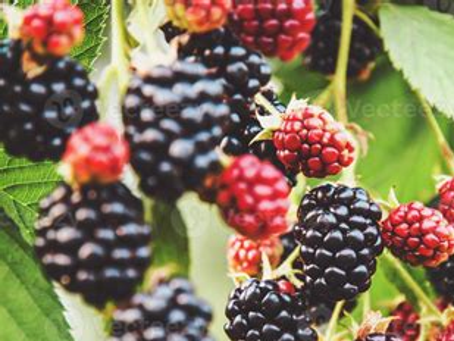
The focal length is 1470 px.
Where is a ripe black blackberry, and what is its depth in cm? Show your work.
Position in the image: (175, 128)
Opposite edges: (168, 200), (181, 62)
Size in the image = √((181 − 168)² + (200 − 62)²) = 139 px
Actual size ≈ 2.2 cm
Distance = focal length × actual size ÷ size in the image = 1470 × 2.2 ÷ 139 = 23.3 cm
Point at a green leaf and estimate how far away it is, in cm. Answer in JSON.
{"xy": [448, 68], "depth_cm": 31.7}
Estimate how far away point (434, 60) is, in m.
0.32
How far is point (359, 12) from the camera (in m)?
0.33
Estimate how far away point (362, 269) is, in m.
0.28
